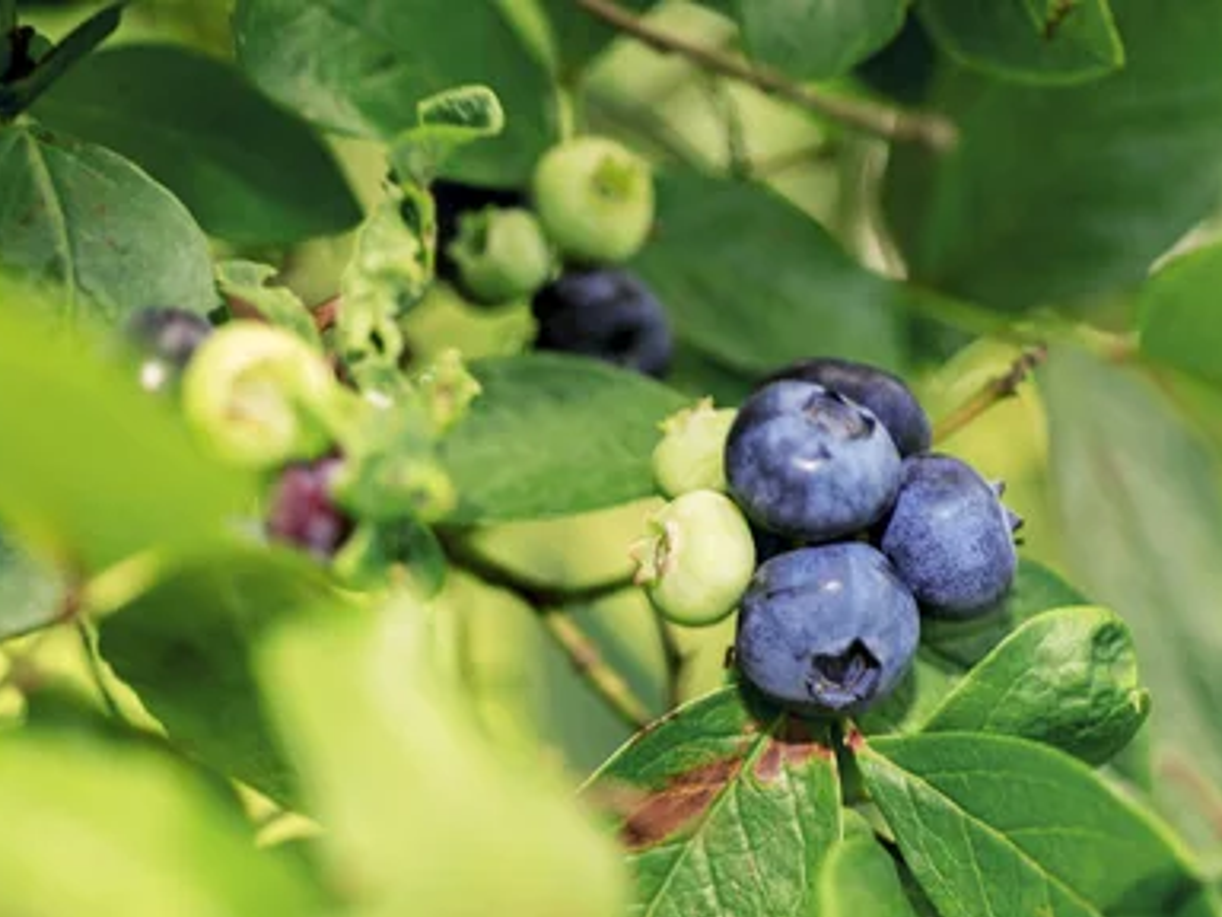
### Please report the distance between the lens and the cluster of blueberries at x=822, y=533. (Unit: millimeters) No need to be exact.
238 millimetres

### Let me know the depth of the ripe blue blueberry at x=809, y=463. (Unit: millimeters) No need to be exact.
234 millimetres

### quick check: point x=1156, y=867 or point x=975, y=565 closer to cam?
Point x=1156, y=867

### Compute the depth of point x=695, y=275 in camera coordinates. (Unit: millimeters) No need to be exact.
304 millimetres

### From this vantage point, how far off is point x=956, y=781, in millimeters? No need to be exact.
223 millimetres

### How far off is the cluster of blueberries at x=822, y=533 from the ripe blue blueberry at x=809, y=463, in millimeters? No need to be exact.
7 millimetres

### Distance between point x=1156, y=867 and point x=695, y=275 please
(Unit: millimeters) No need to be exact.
118 millimetres

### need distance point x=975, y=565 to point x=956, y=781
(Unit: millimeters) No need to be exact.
23 millimetres

